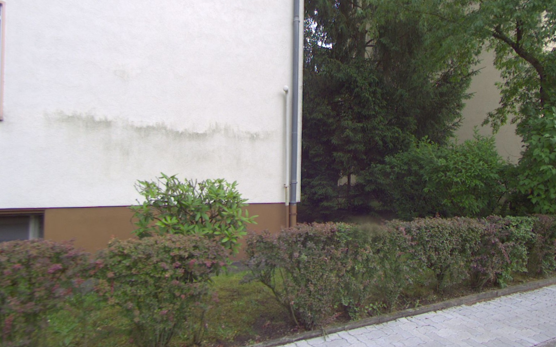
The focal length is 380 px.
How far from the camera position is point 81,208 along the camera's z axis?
4913 mm

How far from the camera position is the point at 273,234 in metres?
6.44

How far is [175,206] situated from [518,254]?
4.55 m

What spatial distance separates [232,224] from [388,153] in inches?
219

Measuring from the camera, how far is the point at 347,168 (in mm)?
10362

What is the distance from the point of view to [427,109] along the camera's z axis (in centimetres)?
1118

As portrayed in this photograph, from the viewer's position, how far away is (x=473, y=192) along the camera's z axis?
667 centimetres

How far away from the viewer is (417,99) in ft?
34.6

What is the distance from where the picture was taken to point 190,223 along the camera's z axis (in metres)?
3.53

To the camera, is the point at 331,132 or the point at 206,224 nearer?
the point at 206,224

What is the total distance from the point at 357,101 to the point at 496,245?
6109 mm

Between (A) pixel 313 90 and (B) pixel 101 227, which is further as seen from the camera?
(A) pixel 313 90

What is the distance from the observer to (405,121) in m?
10.3

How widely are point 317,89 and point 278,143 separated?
189 inches

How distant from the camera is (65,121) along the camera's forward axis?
4823 mm

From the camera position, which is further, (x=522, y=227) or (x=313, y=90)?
(x=313, y=90)

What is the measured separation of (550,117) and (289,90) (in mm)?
3933

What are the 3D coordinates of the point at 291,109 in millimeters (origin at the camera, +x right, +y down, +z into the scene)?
(232, -1062, 6534)

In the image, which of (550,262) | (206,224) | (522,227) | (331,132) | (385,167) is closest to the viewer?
(206,224)

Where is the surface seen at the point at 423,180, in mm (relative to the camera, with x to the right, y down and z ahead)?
(2612, 122, 6832)

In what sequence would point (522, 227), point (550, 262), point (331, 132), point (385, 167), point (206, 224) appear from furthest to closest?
point (331, 132) → point (385, 167) → point (550, 262) → point (522, 227) → point (206, 224)

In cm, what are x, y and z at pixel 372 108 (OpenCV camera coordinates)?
(251, -168, 1014)

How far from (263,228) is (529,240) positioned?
3.89 meters
